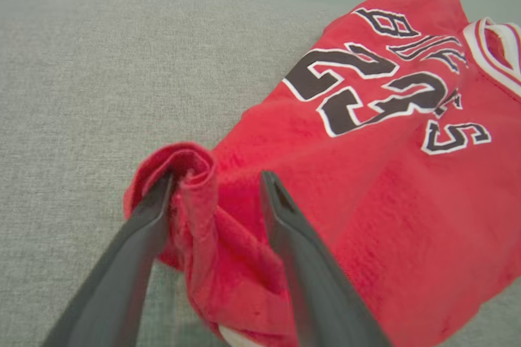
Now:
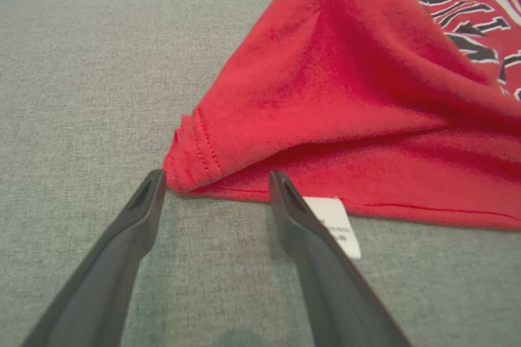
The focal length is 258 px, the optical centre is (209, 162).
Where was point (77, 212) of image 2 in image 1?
[16, 251]
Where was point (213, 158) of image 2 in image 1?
moved
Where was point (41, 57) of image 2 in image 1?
out of view
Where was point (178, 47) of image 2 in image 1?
[141, 70]
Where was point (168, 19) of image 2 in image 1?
[136, 33]
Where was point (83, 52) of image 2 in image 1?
[42, 66]
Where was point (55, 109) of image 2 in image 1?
[5, 133]
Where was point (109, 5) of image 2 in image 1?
[78, 10]
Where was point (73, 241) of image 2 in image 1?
[10, 282]
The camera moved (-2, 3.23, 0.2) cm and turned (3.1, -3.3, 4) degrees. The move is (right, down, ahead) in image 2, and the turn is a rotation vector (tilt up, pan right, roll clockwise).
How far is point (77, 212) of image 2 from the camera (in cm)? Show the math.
Same point in image 1: (16, 251)
Lens distortion: too large to triangulate
Depth: about 12.2 cm
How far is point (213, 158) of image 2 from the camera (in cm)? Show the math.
Same point in image 1: it moved, so can't triangulate
Depth: about 10.8 cm
